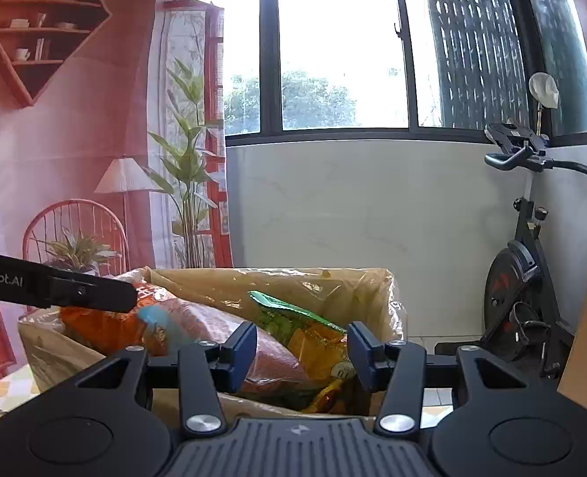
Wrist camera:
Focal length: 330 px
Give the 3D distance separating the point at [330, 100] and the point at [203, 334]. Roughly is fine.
roughly 64 inches
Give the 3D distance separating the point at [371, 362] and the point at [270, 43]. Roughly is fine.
roughly 73 inches
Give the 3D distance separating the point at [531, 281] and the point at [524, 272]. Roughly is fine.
roughly 2 inches
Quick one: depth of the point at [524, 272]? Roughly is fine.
roughly 38 inches
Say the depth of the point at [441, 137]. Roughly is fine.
roughly 57 inches
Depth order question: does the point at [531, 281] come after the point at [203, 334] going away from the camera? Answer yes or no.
yes
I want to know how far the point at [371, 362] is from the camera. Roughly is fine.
roughly 4 inches
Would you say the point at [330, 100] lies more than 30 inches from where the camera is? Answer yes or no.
yes
